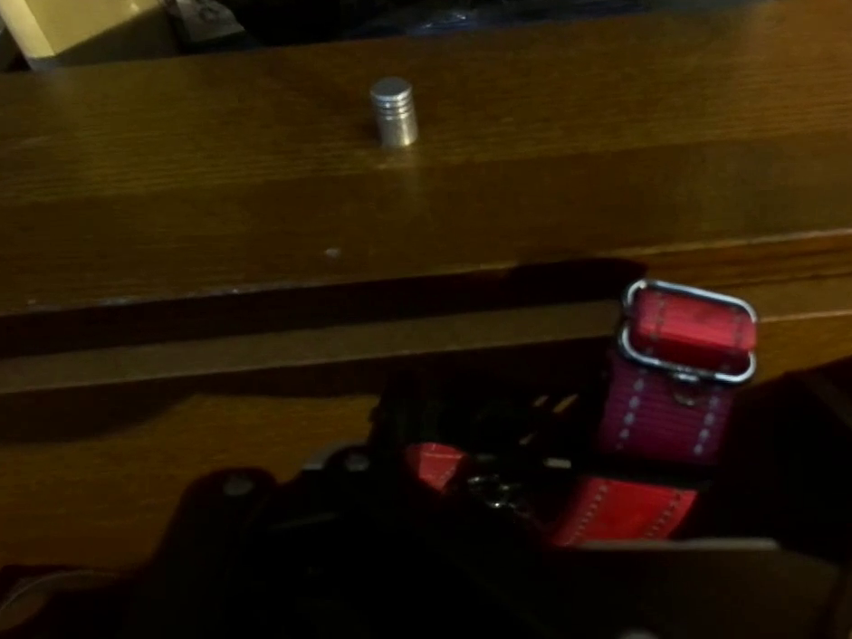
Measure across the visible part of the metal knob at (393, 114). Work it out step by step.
Real size: about 2.0 cm
Opposite edges: (388, 77), (399, 147)
Size in pixels = sqrt((399 - 388)^2 + (147 - 77)^2) = 71 px
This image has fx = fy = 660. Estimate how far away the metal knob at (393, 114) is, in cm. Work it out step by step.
Distance = focal length * real size / size in pixels = 660 * 2.0 / 71 = 18.6 cm
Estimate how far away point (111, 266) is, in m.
0.172
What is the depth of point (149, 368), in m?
0.170
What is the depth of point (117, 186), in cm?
19.4
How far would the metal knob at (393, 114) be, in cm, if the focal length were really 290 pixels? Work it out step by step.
Distance = focal length * real size / size in pixels = 290 * 2.0 / 71 = 8.2 cm
